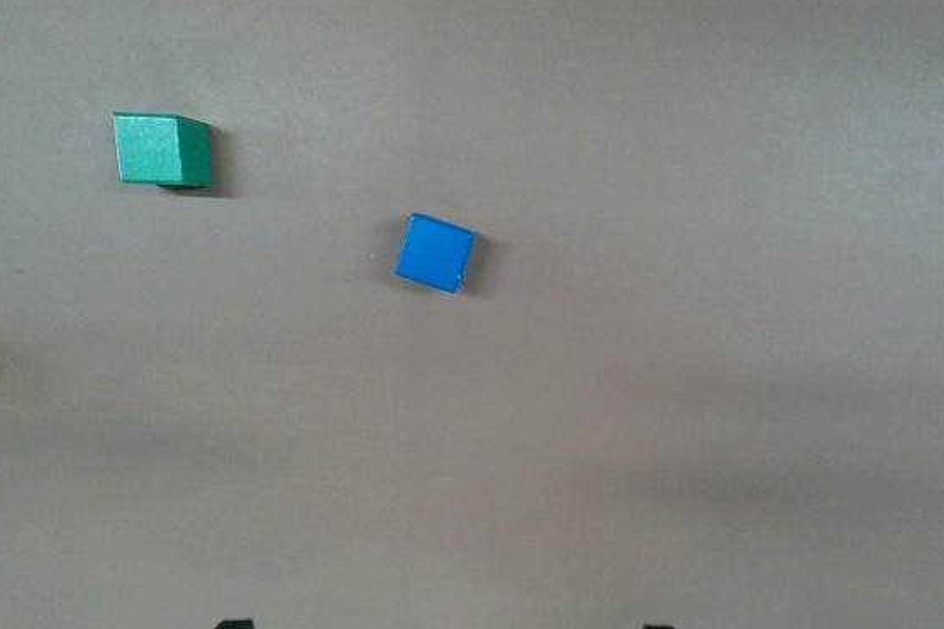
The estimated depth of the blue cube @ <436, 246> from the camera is 20.0 inches.
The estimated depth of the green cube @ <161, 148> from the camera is 19.1 inches.
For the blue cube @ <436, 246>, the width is 2.0 inches.
